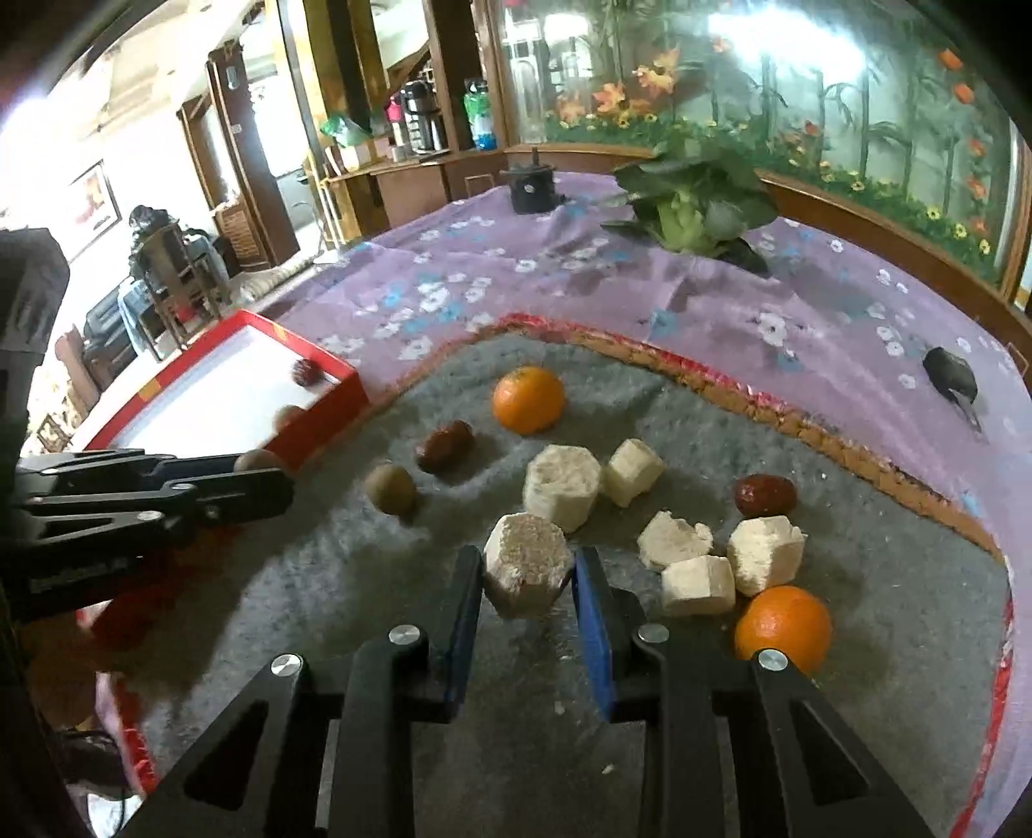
If you traced a finger across the picture starting from its right side, would it hit the brown fruit seen at (761,496) after the pale hexagonal chunk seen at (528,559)?
(A) yes
(B) no
=> B
Is the horizontal gap from the grey mat tray seen at (313,580) to the right edge bigger than half the image width?
(A) yes
(B) no
=> A
If the wrist turned the camera toward the brown fruit seen at (761,496), would it be turning left or right?
(A) right
(B) left
=> A
